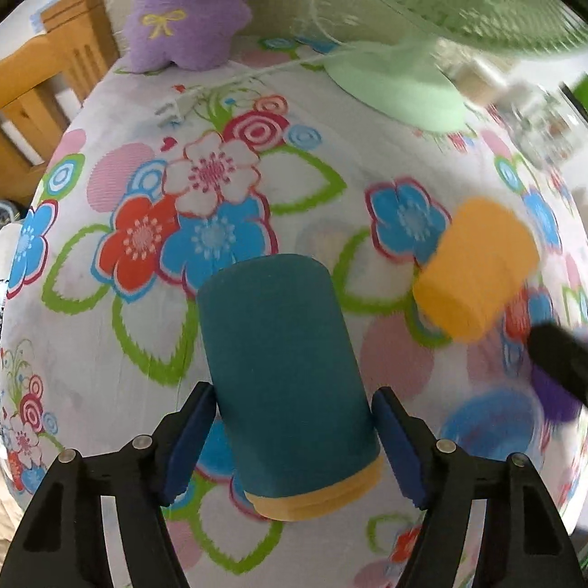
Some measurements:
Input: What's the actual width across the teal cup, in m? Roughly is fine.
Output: 0.06 m
